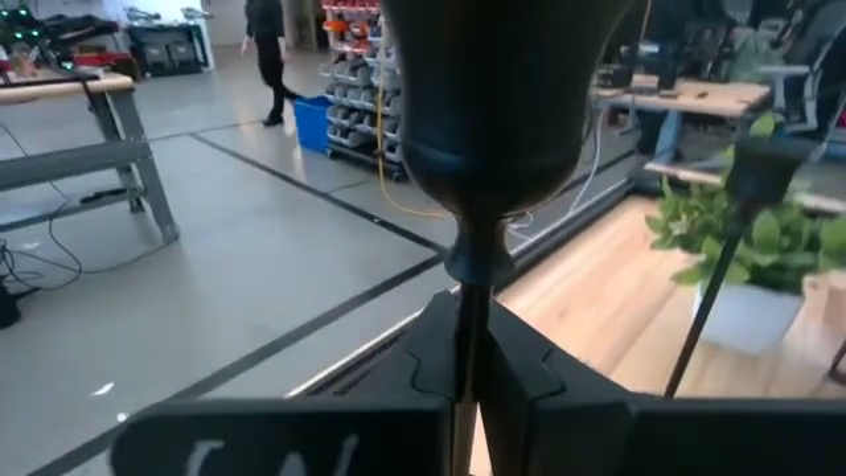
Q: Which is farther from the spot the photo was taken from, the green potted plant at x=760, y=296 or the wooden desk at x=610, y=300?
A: the wooden desk
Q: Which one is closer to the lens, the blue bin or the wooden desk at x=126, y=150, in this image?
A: the wooden desk
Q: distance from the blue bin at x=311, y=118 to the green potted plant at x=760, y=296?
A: 3.61 meters
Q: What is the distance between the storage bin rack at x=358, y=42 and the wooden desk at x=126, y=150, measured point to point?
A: 1.58 meters
